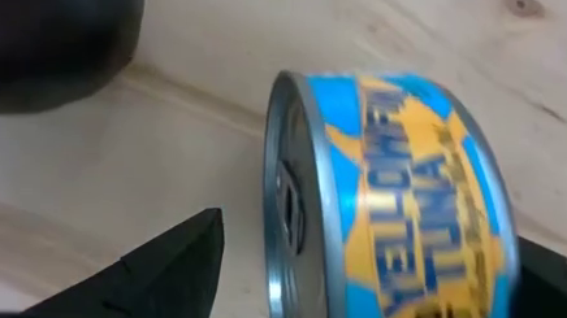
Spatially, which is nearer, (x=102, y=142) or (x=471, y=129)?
(x=471, y=129)

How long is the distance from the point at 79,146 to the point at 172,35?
0.047m

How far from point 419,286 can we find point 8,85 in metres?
0.097

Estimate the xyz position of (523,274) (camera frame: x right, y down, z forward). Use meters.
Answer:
(0.042, 0.020, 0.072)

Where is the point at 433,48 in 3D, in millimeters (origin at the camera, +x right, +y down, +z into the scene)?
(53, -39, 146)

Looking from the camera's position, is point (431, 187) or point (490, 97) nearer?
point (431, 187)

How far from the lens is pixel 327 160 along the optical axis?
0.074 metres

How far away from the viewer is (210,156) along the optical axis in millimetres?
144

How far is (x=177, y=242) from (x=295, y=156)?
0.035 m

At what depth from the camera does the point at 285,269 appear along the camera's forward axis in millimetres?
122

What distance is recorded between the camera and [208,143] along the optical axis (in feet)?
0.469

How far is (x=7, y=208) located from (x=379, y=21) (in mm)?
138

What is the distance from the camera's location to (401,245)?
0.069 m

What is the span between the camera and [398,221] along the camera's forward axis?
7.0 cm

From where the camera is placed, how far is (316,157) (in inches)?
2.94

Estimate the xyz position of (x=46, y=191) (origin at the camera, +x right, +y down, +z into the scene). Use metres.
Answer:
(-0.078, 0.011, 0.140)

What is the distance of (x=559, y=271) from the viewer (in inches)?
2.74

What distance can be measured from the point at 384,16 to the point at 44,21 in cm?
10.1

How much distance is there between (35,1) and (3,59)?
0.049ft

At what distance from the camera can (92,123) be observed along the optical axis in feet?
0.448
